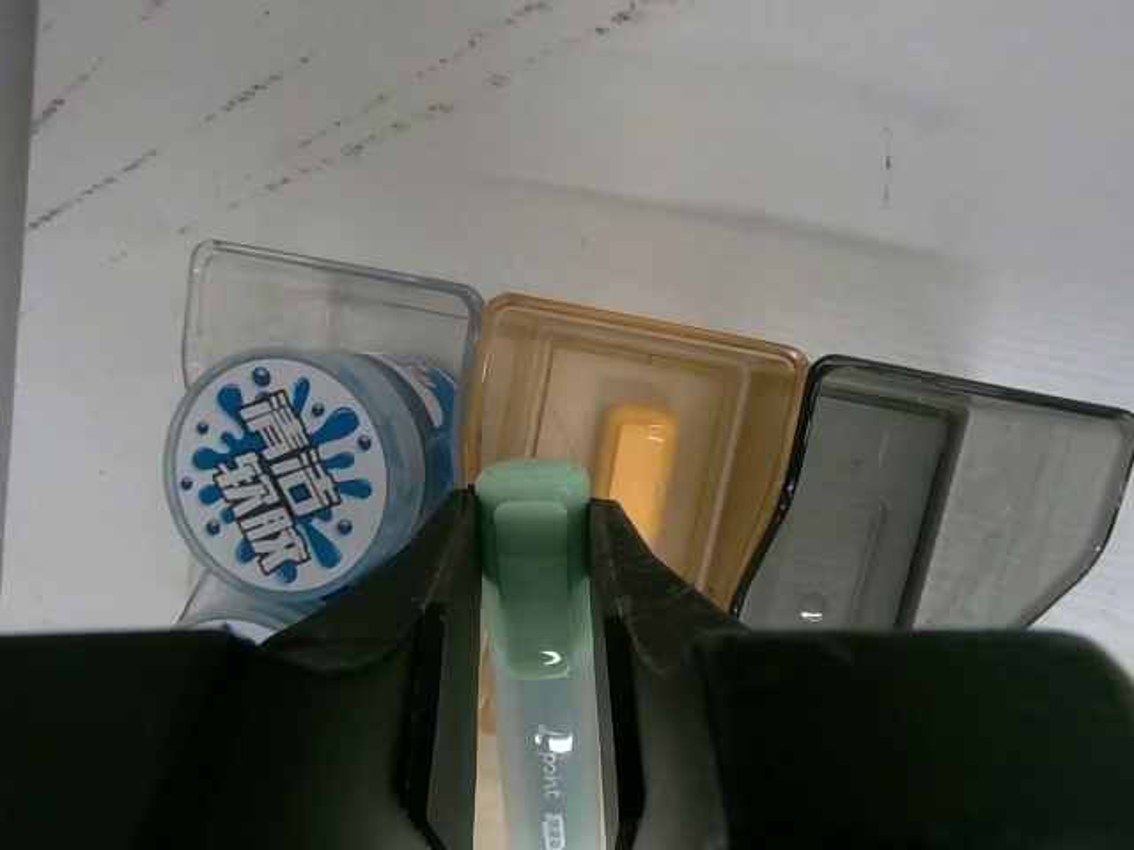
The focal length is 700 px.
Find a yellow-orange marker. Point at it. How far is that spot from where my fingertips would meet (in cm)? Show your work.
Where the fingertips would meet: at (544, 510), depth ≈ 14.9 cm
Yellow-orange marker: at (640, 434), depth ≈ 22.2 cm
Ahead = object depth − fingertip depth = 22.2 − 14.9 = 7.3 cm
Right of the fingertips ≈ 2.8 cm
Down from the fingertips ≈ -1.6 cm
Distance = √(ahead² + right² + down²) = √(7.3² + 2.8² + (-1.6)²) = 8.0 cm
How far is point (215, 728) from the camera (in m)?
0.039
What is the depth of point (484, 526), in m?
0.135
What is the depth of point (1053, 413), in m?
0.166
